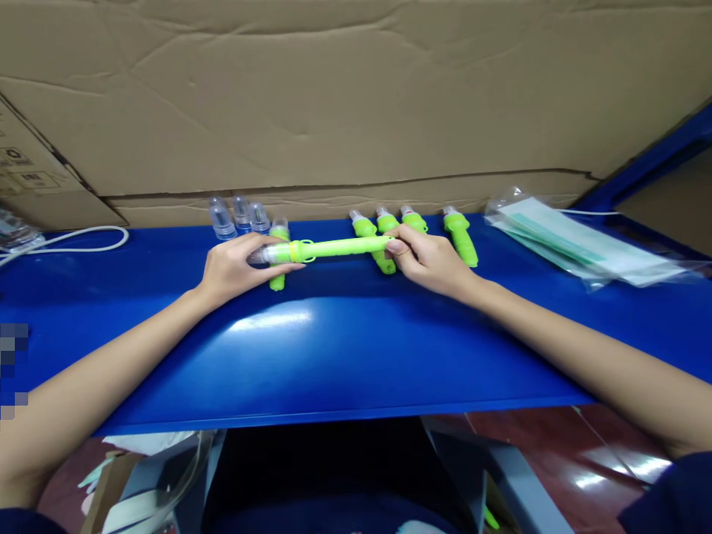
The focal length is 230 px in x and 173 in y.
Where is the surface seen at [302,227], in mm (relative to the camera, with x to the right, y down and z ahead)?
(-102, -102, 443)

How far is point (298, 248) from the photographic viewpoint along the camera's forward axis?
26.4cm

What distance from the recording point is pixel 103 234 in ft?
1.071

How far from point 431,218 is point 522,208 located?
0.138m

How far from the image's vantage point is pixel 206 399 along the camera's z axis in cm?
20.1

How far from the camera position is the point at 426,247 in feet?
0.884

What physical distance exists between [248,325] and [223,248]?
12.7cm

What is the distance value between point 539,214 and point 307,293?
16.96 inches

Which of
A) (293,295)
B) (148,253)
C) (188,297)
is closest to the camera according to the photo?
(188,297)

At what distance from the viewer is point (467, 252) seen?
1.342 ft

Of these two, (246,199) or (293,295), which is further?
(246,199)

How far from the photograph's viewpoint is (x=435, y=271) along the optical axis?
0.271 m

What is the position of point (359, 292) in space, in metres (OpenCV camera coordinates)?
(0.004, 0.046, 0.331)

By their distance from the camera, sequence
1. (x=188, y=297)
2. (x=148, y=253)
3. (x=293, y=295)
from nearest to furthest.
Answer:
(x=188, y=297) → (x=293, y=295) → (x=148, y=253)

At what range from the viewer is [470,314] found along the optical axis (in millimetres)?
329

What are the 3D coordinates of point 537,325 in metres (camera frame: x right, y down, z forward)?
(0.162, 0.072, 0.265)

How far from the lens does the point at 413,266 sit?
274 mm

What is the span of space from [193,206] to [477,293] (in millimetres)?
463

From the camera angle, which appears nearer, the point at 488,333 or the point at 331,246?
the point at 331,246

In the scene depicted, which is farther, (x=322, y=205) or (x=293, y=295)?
(x=322, y=205)

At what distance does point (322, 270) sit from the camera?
13.82 inches

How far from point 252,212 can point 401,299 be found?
28.5 cm

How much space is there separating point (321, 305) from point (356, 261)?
0.371 ft
